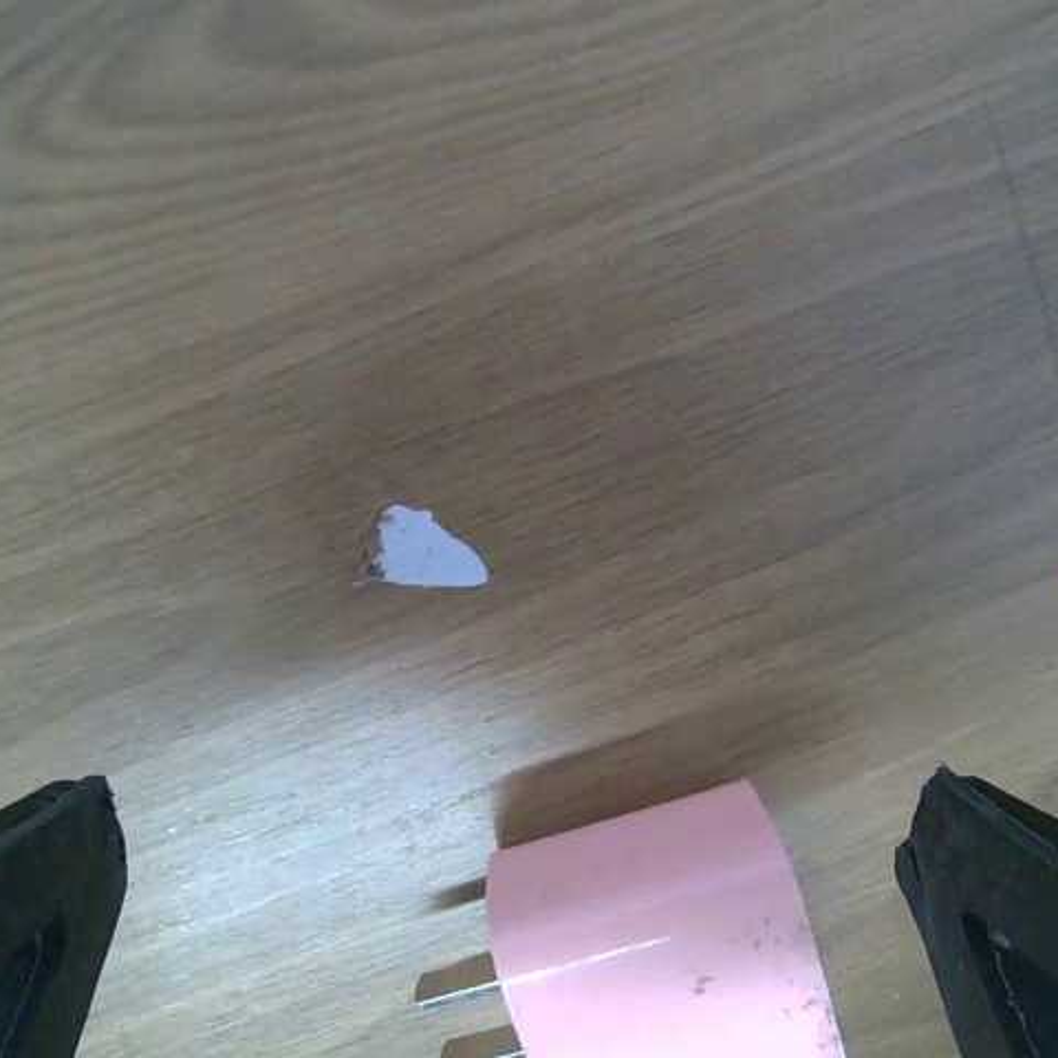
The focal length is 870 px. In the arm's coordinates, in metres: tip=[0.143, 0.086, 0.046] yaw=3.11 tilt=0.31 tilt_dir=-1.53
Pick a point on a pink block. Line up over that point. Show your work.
Pink block: at (651, 931)
Where the gripper would land: (524, 704)
Gap right in the image ≈ 0.017 m
Gap up in the image ≈ -0.022 m
Image right, in the arm's axes = (cos(yaw), sin(yaw)) = (cos(3.11), sin(3.11)) = (-1.000, 0.032)
Image up, in the arm's axes = (-sin(yaw), cos(yaw)) = (-0.032, -1.000)
Move = gap right × image right + gap up × image up = 0.017 × (-1.000, 0.032) + (-0.022) × (-0.032, -1.000) = (-0.016, 0.023) m
Target = tip + move = (0.143, 0.086) + (-0.016, 0.023) = (0.127, 0.109) m
Length of the move = √((-0.016)² + 0.023²) = 0.028 m
Lined up before the move (within 0.02 m)? 0.028 ≥ 0.02, so no
